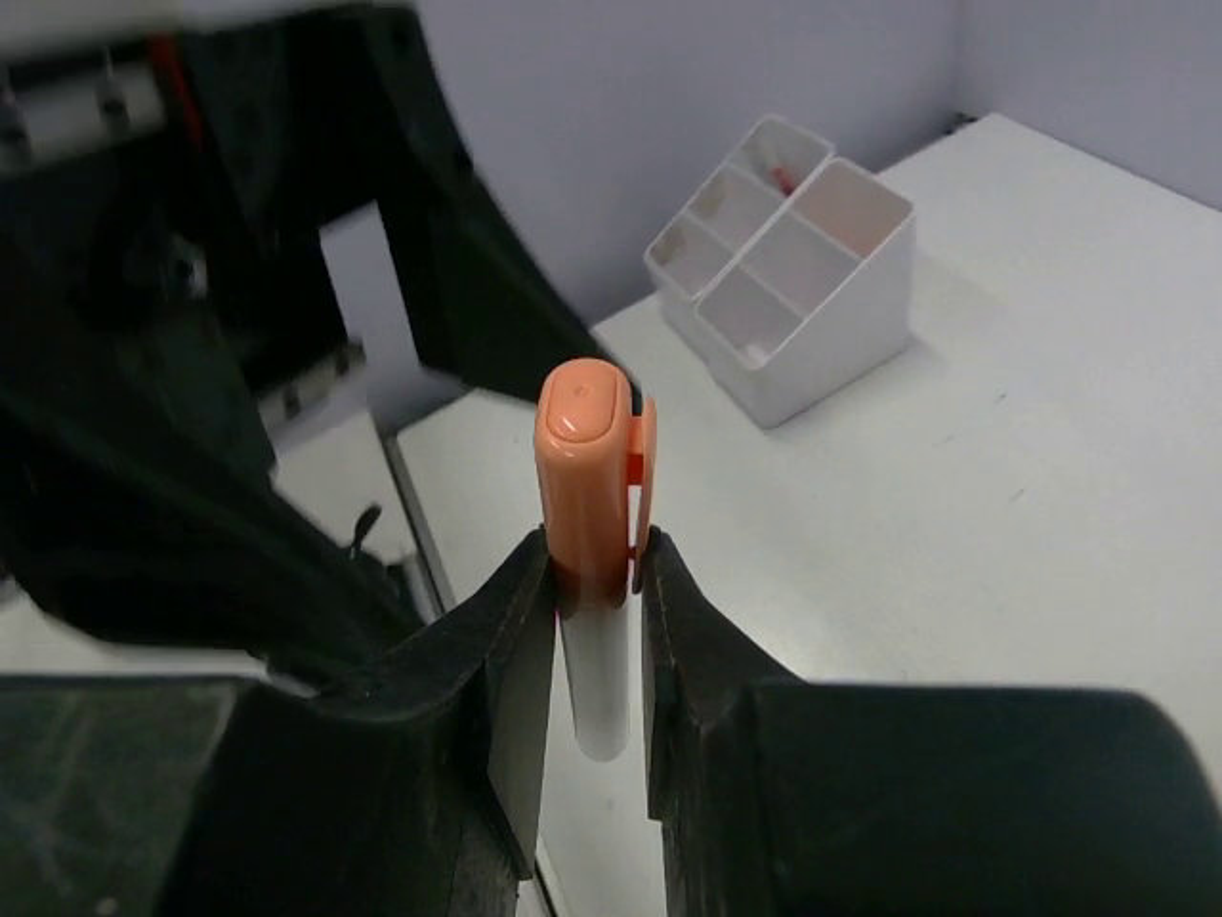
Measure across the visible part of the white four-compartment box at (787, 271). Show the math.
True size ≈ 21.7 cm
Opposite edges: (699, 192), (884, 359)
Apparent size = √((884 - 699)² + (359 - 192)²) = 249 px
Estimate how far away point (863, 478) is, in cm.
54.6
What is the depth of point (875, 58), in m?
0.737
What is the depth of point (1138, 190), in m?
0.649
